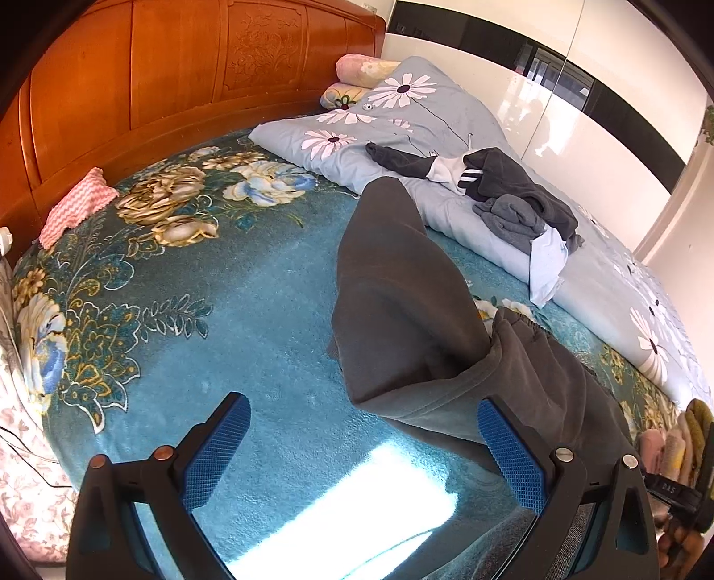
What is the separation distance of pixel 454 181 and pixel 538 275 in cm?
27.6

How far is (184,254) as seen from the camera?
0.329m

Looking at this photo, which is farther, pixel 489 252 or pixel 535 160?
pixel 535 160

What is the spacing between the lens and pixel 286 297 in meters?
0.320

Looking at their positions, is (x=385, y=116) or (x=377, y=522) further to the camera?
(x=385, y=116)

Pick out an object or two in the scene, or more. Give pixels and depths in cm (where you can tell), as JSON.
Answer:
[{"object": "pink cloth", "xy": [76, 205]}, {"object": "wooden headboard", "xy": [179, 67]}, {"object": "teal floral blanket", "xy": [250, 312], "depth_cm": 29.5}, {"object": "daisy-print duvet", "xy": [446, 112], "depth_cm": 70.8}]

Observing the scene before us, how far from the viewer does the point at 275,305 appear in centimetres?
31.0

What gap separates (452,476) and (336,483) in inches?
4.47

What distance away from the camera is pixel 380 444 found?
0.778ft

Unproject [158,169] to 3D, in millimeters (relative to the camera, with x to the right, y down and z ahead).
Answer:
(-487, -349, 457)

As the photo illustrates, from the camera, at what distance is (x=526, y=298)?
427 millimetres

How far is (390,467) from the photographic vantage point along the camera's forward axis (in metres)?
0.224

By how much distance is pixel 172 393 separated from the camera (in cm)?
21.4

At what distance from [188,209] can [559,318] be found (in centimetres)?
70.8

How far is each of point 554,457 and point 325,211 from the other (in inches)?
18.54

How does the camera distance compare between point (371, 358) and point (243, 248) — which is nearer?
point (371, 358)

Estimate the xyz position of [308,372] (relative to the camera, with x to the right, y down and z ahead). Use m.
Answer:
(-0.052, 0.058, 0.268)

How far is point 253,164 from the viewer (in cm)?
52.1
